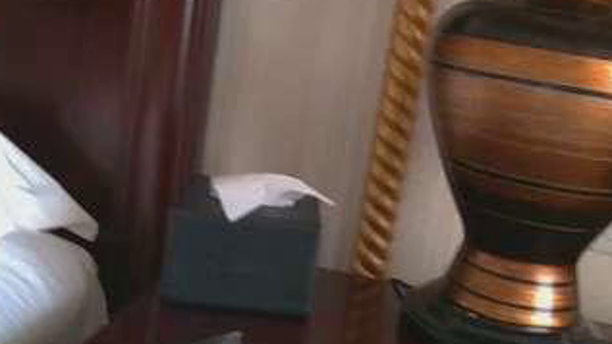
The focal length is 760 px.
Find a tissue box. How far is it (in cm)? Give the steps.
Position in the image: (253, 263)
Edges: (169, 237), (317, 254)
Size in pixels = √((317 − 169)² + (254 − 237)²) = 149 px
Physical size ≈ 13.5 cm
Distance from the camera = focal length × physical size / size in pixels = 760 × 13.5 / 149 = 68.9 cm
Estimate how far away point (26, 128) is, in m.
0.887
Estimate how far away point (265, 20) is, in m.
0.880
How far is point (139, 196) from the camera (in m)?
0.887
